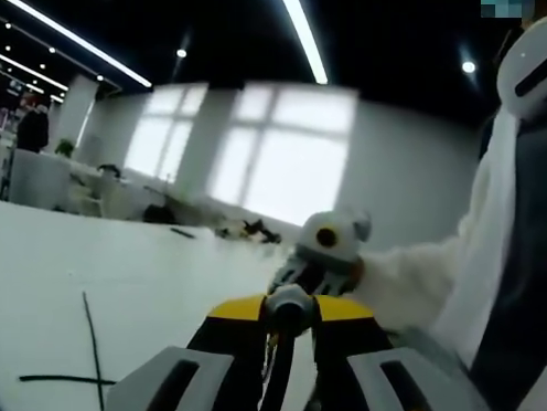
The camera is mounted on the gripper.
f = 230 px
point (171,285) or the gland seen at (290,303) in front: the gland seen at (290,303)
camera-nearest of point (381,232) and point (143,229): point (143,229)
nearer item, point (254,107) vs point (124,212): point (124,212)
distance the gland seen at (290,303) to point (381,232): 2.35 m
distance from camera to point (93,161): 3.81 m
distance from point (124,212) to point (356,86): 3.08 m
